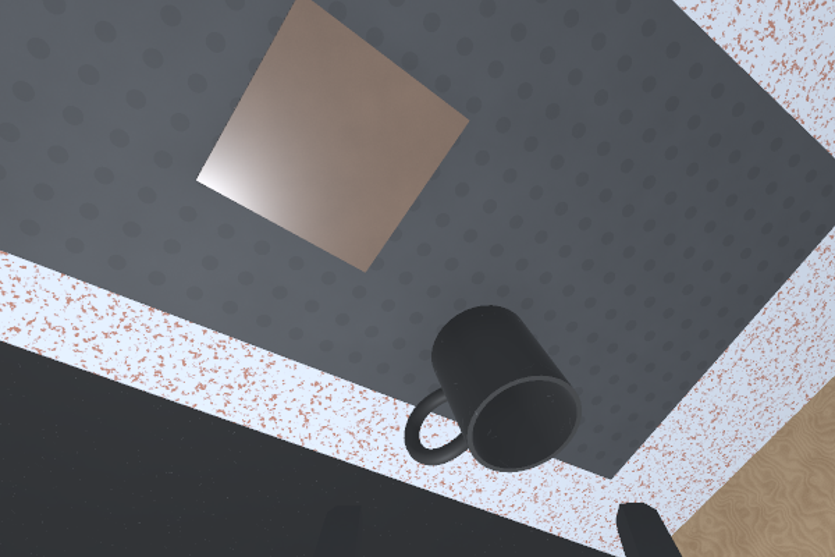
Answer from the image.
Which side would I find the tile on relative to my fingers, left or right? Format: JSON
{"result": "left"}
Is the gap between the fingertips and the mug smaller than 17 in? Format: JSON
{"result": true}
How much reach is still needed along the approach axis to get level with the tile, in inches? Format: JSON
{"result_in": 9.7}
What's the sideways correction so the jaws line up with the point at x=148, y=344, in inches? Format: JSON Count left as positive.
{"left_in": 6.8}
How deep is the point at x=148, y=344 relative to the fingertips, in the gripper's pointing direction, in inches? Format: JSON
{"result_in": 8.6}
